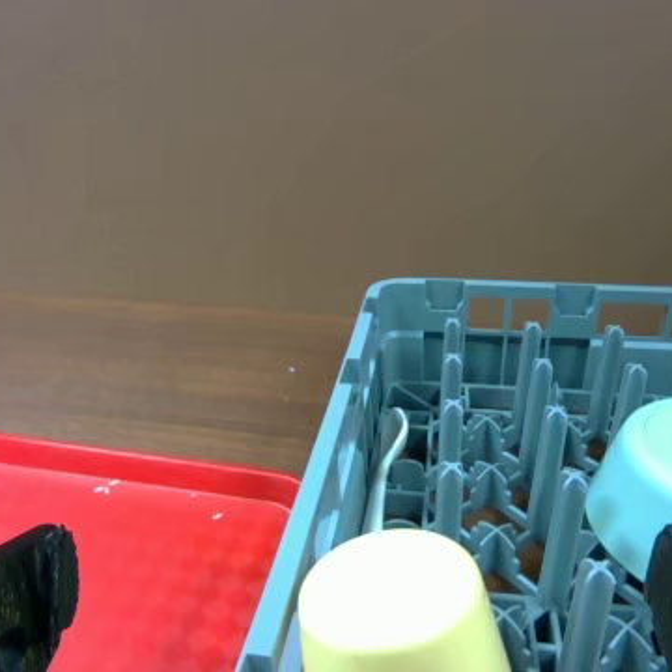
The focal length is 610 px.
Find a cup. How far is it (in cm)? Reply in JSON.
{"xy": [396, 616], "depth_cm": 16.8}
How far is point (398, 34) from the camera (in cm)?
53.0
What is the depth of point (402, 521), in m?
0.351
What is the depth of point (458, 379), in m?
0.430
